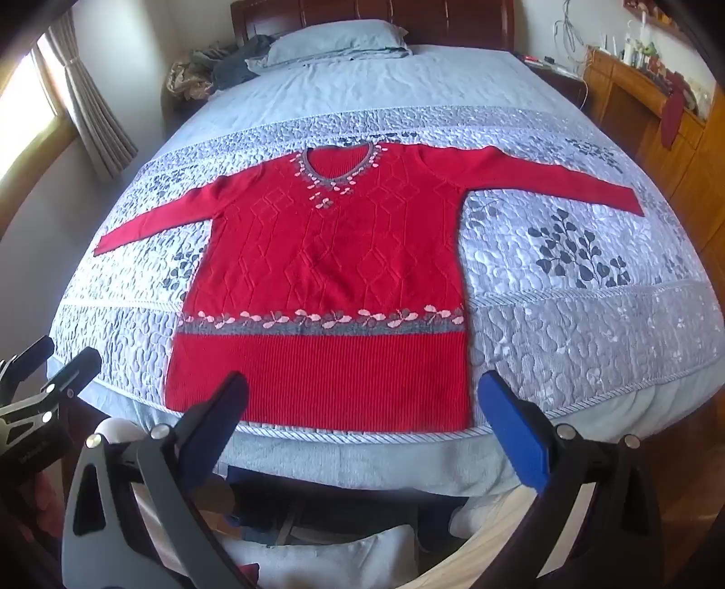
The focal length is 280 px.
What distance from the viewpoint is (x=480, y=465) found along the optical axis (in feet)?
0.810

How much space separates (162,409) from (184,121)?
2037mm

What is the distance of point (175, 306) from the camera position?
1.221ft

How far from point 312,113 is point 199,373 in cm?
78.7

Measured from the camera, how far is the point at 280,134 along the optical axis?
0.659 metres

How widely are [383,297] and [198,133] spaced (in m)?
1.006

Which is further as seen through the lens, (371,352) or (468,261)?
(468,261)

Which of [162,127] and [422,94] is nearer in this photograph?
[422,94]

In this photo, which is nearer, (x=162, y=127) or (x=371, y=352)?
(x=371, y=352)

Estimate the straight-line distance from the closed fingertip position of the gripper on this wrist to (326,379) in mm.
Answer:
184

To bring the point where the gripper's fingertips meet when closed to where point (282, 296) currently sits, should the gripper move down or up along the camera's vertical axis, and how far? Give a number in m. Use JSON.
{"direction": "up", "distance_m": 0.039}

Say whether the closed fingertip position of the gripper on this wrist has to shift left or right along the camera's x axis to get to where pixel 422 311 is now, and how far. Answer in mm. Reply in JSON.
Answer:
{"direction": "right", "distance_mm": 69}

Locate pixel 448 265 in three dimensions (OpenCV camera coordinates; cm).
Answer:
(11.2, -4.3, 35.3)

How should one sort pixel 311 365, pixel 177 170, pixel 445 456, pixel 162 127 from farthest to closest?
1. pixel 162 127
2. pixel 177 170
3. pixel 311 365
4. pixel 445 456

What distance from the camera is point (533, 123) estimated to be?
54.7cm

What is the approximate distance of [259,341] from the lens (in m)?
0.328

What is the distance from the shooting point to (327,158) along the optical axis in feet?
1.832

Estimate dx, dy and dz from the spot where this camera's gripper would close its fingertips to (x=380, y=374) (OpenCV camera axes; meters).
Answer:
(0.018, 0.047, 0.166)

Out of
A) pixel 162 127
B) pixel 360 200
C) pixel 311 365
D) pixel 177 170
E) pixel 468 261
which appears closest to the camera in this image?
pixel 311 365

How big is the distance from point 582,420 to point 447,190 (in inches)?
16.18

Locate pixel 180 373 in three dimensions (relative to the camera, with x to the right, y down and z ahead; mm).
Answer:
(-251, 104, 313)

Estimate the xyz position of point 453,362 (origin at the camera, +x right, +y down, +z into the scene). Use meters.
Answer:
(0.099, 0.070, 0.289)

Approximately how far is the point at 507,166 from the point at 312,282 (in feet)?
1.410

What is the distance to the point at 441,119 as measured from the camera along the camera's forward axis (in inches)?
23.58

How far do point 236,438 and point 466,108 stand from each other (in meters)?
0.906

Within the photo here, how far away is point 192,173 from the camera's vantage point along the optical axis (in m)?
0.610

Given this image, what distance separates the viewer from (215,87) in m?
1.040
